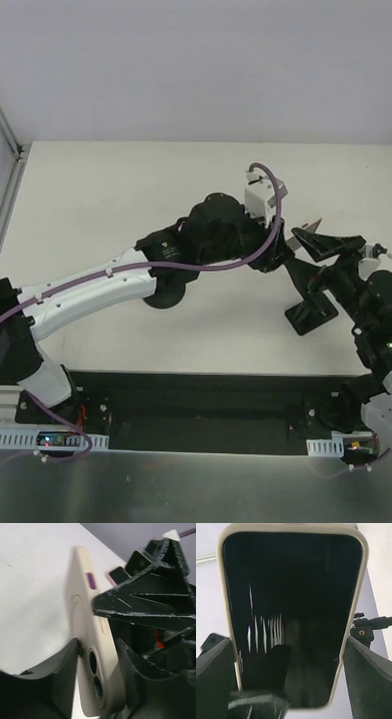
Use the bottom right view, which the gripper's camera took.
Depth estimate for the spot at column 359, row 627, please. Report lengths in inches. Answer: 14.0 inches.
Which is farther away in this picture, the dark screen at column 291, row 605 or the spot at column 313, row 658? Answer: The spot at column 313, row 658.
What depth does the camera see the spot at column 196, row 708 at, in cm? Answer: 8.2 centimetres.
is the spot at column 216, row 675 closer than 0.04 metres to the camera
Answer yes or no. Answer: No.
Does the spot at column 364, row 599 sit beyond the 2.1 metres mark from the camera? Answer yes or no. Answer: No.
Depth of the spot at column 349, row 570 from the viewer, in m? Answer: 0.108 metres.
